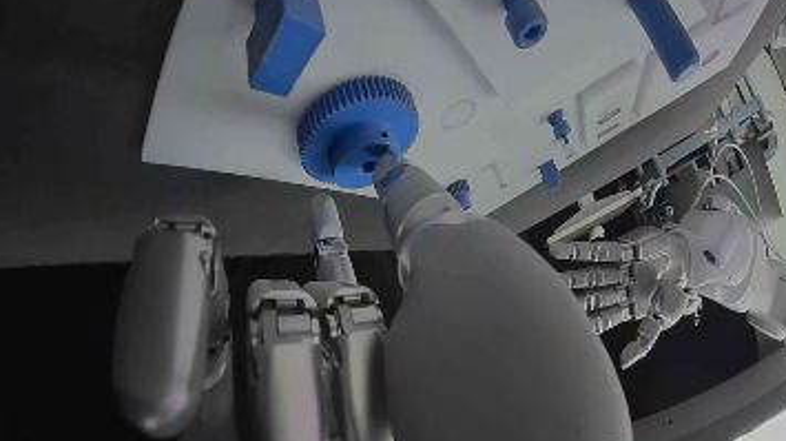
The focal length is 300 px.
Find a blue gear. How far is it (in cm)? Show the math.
Position in the image: (357, 127)
Opposite edges: (307, 173), (405, 86)
Size in pixels = √((405 − 307)² + (173 − 86)²) = 131 px
True size ≈ 5.7 cm
Distance from the camera = focal length × true size ÷ size in pixels = 300 × 5.7 ÷ 131 = 13.1 cm
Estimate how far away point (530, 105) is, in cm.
18.1
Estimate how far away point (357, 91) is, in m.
0.115
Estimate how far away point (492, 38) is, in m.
0.102
